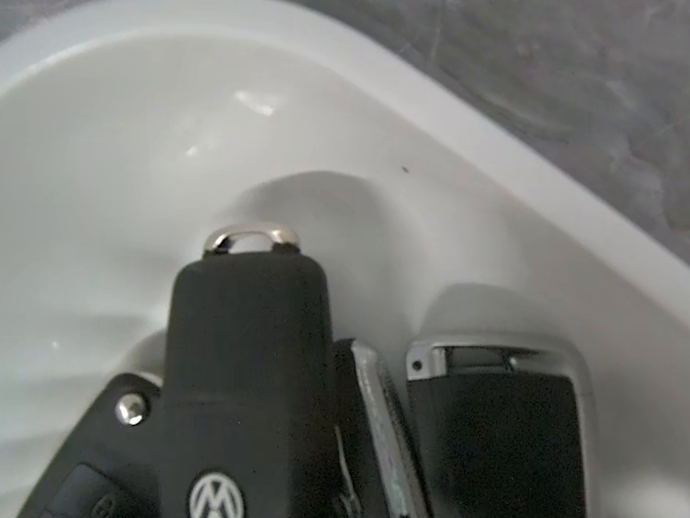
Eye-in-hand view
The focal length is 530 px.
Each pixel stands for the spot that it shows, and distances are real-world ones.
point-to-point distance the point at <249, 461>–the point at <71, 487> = 5 centimetres
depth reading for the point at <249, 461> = 11 centimetres
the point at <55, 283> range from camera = 11 centimetres
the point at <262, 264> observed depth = 11 centimetres
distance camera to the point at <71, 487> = 13 centimetres
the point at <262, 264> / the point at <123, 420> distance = 5 centimetres
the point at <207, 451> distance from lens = 11 centimetres
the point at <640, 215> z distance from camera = 12 centimetres
